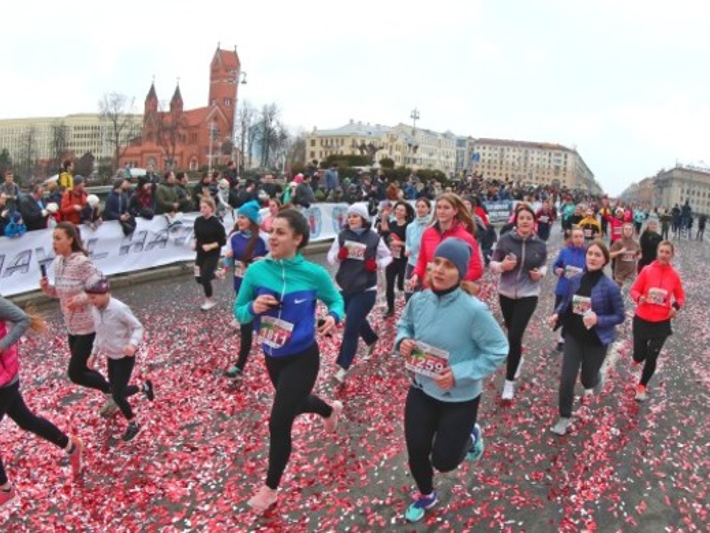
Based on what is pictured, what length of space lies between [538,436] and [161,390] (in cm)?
394

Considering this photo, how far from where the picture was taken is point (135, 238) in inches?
529

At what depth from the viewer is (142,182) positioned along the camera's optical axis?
14.4 meters

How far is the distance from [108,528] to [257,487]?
1.09 meters

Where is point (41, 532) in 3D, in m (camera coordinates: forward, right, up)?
(4.24, -2.14, -1.82)

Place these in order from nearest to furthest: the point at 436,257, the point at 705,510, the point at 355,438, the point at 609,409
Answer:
the point at 436,257 < the point at 705,510 < the point at 355,438 < the point at 609,409

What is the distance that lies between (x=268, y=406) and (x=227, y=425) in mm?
574

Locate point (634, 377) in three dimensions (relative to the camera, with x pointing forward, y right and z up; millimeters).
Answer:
(7873, 3374, -1348)

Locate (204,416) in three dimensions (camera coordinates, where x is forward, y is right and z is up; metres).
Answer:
(6.15, -1.48, -1.47)

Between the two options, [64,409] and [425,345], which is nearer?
[425,345]

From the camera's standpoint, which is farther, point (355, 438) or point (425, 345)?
point (355, 438)

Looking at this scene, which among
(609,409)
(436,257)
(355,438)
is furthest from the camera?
(609,409)

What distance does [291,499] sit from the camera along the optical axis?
4.60 meters

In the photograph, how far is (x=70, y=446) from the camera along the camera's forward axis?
16.0ft

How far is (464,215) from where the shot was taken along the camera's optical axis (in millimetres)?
6176

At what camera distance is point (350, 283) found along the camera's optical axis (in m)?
7.02

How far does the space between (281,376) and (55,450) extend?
2.64 metres

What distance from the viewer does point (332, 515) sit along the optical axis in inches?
173

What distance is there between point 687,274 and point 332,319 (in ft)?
59.5

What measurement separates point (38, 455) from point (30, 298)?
6642 mm

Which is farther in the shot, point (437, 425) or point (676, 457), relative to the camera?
point (676, 457)

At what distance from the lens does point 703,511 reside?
15.7ft

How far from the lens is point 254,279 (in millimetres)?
4403
